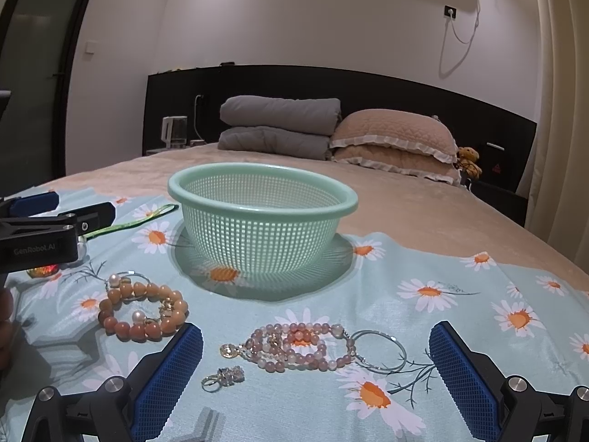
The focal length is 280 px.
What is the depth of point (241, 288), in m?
0.24
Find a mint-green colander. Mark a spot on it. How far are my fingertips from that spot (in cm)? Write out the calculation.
Where the fingertips would meet: pixel (314, 323), depth ~ 12.9 cm
Mint-green colander: pixel (256, 219), depth ~ 21.3 cm
Ahead = object depth - fingertip depth = 21.3 - 12.9 = 8.4 cm
Right of the fingertips ~ -4.4 cm
Down from the fingertips ~ -5.7 cm
Distance = sqrt(ahead**2 + right**2 + down**2) = sqrt(8.4**2 + (-4.4)**2 + (-5.7)**2) = 11.1 cm
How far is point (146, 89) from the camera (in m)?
1.81
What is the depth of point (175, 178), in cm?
27.0
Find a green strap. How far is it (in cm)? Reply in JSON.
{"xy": [165, 209], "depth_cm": 36.3}
